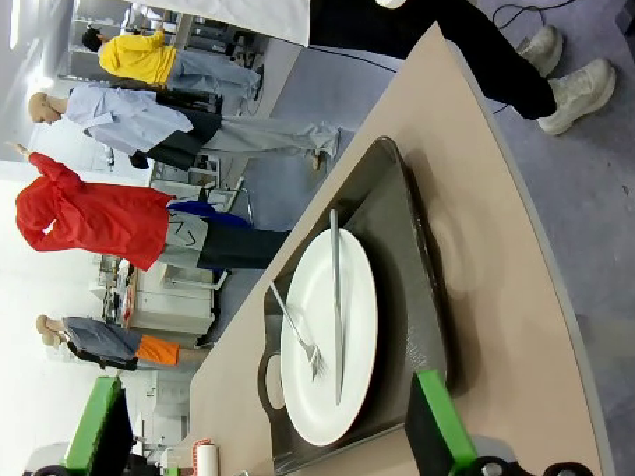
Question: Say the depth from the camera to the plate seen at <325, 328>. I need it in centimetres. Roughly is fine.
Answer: 61 cm

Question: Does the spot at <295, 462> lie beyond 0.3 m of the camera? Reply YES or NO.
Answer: YES

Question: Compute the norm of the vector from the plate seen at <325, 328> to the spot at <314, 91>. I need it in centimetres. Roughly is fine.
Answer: 274 cm

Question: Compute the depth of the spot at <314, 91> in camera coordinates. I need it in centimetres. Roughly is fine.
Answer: 314 cm

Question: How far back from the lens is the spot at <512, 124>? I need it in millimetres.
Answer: 1577 mm

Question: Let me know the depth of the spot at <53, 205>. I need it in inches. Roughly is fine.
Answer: 96 in

